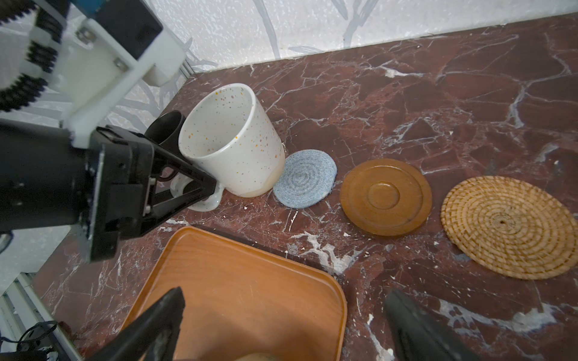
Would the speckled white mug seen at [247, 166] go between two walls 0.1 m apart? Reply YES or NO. YES
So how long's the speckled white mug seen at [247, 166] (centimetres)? 11.7 cm
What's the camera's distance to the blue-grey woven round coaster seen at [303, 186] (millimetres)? 327 mm
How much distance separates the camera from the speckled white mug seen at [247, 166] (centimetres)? 19.6 cm
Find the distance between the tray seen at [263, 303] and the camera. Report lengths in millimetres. 263 mm
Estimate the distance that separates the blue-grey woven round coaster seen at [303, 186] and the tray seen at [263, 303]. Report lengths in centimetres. 16.5 cm
